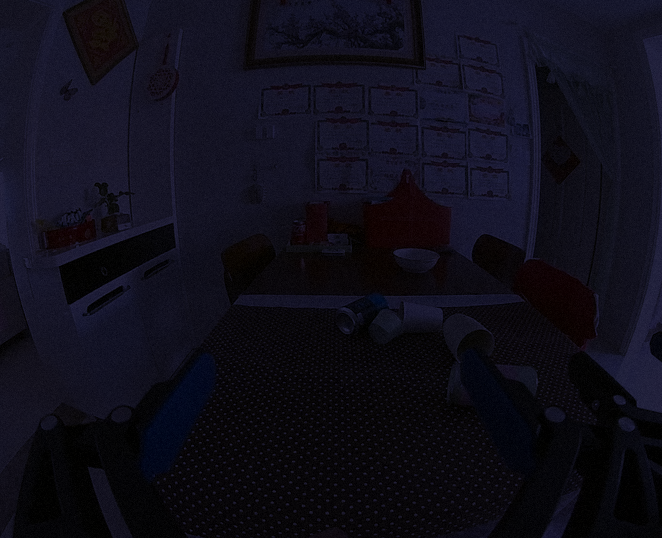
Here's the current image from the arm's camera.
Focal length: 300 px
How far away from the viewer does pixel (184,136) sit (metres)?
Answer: 1.48 meters.
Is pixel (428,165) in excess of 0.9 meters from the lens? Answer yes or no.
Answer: Yes.
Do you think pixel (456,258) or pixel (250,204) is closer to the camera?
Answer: Pixel (456,258).
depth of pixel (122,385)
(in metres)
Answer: 1.07 meters.
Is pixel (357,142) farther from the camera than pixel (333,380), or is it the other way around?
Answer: Pixel (357,142).
